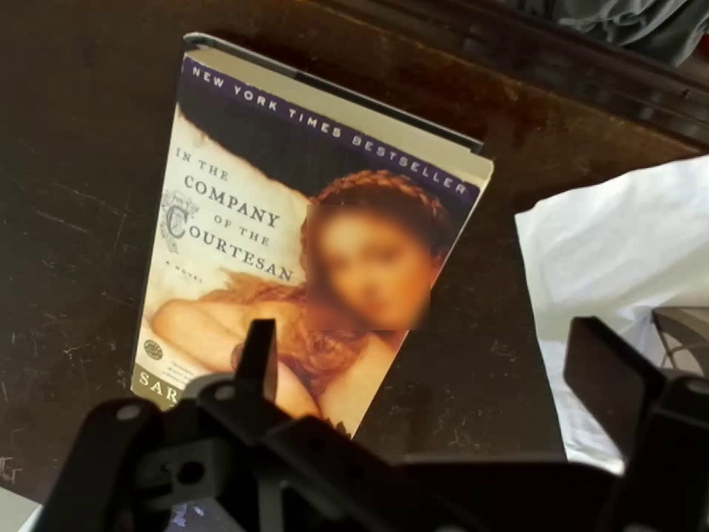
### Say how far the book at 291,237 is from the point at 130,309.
Approx. 164 mm

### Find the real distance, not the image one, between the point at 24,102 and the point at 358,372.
Approx. 240 mm

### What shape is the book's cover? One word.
Rectangular

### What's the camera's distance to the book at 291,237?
Approx. 247 mm

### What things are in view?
There is a paperback book, a white paper-like sheet or bag, a dark surface, some grey fabric-like material and a black gripper.

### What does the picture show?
A black gripper is held over a dark, scratched surface with a paperback novel lying on it and a crumpled white paper or bag to the right.

